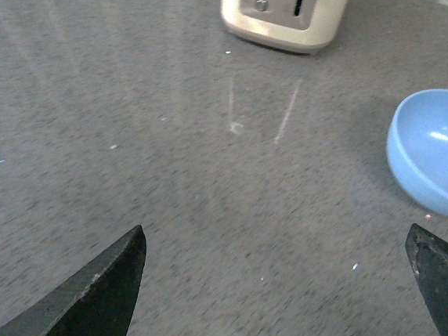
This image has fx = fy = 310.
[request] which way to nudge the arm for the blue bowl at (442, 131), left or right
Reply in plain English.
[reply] I'd say right.
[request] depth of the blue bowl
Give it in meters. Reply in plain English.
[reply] It's 0.329 m away.
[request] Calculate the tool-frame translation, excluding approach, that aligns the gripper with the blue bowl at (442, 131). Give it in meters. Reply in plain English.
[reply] You'd move 0.202 m right and 0.061 m down.
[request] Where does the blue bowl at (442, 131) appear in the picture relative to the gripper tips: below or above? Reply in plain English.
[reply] The blue bowl at (442, 131) appears above the gripper tips in the picture.
